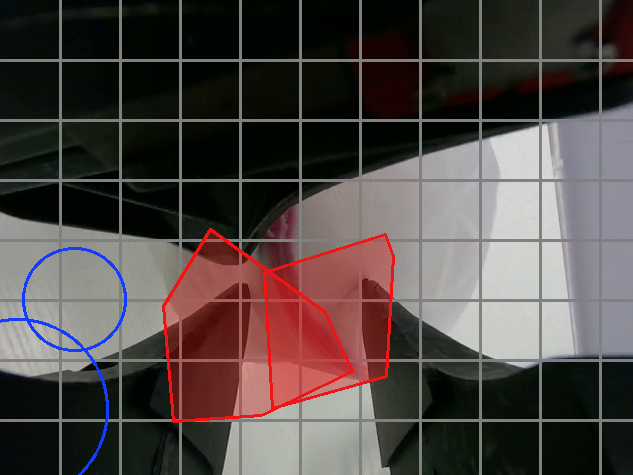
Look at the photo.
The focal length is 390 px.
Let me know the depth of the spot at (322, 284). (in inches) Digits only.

5.6

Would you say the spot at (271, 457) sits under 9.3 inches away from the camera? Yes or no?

no

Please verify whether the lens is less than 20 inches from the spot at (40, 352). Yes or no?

yes

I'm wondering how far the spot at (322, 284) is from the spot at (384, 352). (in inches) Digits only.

2.5

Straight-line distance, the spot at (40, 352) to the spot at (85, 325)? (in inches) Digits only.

1.2

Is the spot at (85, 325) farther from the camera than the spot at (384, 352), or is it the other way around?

spot at (85, 325)

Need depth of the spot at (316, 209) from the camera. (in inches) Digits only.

5.4

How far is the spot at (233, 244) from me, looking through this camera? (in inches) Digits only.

4.6

